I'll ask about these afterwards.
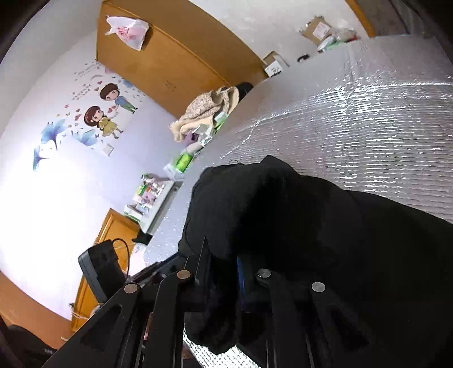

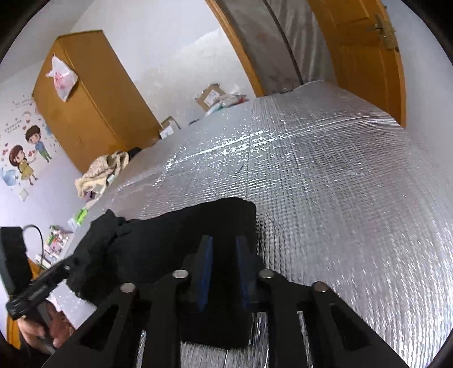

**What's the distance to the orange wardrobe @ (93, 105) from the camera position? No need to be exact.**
approximately 0.9 metres

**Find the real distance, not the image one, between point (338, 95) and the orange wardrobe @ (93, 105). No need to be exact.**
approximately 1.4 metres

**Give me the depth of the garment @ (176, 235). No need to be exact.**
approximately 0.2 metres

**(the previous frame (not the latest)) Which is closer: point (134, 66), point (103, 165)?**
point (134, 66)

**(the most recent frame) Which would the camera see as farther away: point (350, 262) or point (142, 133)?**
point (142, 133)

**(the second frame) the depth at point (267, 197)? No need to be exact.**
approximately 0.2 metres

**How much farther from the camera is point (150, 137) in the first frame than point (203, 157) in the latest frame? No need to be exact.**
1.1 metres

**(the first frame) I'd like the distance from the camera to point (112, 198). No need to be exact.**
approximately 1.3 metres

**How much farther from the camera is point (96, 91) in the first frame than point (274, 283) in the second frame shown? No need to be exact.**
1.0 metres

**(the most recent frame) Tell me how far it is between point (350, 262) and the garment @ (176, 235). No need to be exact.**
approximately 0.2 metres

